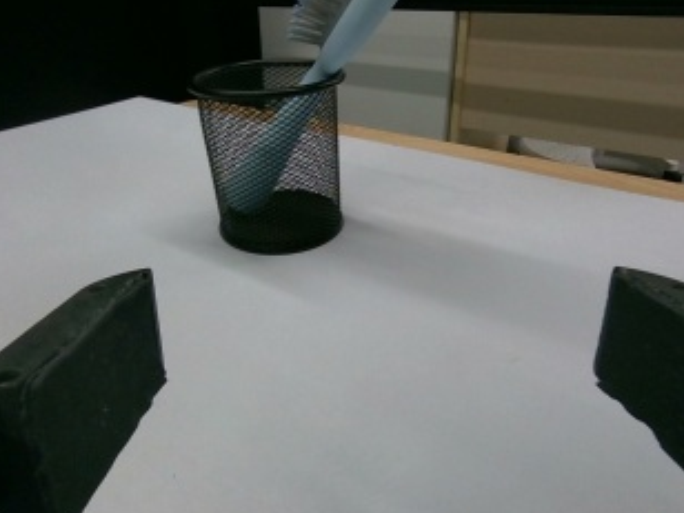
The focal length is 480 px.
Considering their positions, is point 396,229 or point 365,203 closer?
point 396,229

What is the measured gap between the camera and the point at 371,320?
0.781ft

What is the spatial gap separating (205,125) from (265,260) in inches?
3.34

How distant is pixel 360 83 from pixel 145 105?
3.504ft

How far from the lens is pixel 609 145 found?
130.3 cm

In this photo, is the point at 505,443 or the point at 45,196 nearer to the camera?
the point at 505,443

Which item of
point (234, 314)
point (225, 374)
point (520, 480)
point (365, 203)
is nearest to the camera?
point (520, 480)

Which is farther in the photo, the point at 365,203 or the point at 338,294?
the point at 365,203

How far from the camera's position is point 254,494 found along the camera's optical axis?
0.161 meters

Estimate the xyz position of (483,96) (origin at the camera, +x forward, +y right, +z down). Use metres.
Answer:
(1.421, 0.414, -0.470)

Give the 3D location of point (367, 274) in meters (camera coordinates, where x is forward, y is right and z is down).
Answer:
(0.273, 0.014, 0.010)

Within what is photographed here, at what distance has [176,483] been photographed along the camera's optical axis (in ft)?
0.542

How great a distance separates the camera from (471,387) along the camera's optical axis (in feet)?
0.652

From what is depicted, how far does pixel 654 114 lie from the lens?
1.205 metres

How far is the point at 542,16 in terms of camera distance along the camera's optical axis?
1.229 metres

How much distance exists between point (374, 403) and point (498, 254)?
0.451 feet

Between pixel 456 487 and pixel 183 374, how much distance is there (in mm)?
121

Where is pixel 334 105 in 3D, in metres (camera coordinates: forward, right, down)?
(0.274, -0.005, -0.086)

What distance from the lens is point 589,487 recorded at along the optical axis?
0.526ft

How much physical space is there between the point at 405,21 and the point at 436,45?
4.70 inches

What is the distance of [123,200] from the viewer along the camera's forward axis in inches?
14.53

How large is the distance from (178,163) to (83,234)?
13.6 centimetres

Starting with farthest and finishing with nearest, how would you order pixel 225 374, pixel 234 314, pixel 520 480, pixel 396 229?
pixel 396 229 > pixel 234 314 > pixel 225 374 > pixel 520 480
